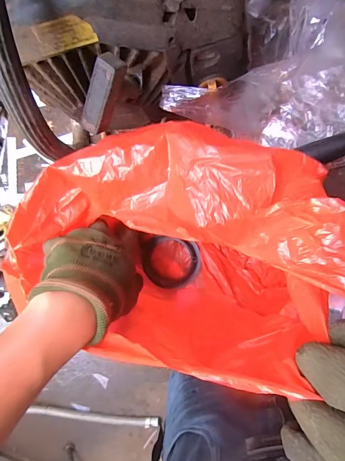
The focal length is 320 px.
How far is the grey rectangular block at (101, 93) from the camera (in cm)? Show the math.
Opposite edges: (114, 54), (91, 134)
Actual size ≈ 7.1 cm
Size in the image = sqrt((114 - 91)^2 + (134 - 54)^2) = 83 px
Depth = focal length * actual size / size in the image = 320 * 7.1 / 83 = 27.4 cm
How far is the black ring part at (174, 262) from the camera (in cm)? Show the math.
Opposite edges: (141, 262), (200, 262)
Actual size ≈ 7.9 cm
Size in the image = 200 - 141 = 59 px
Depth = focal length * actual size / size in the image = 320 * 7.9 / 59 = 42.8 cm
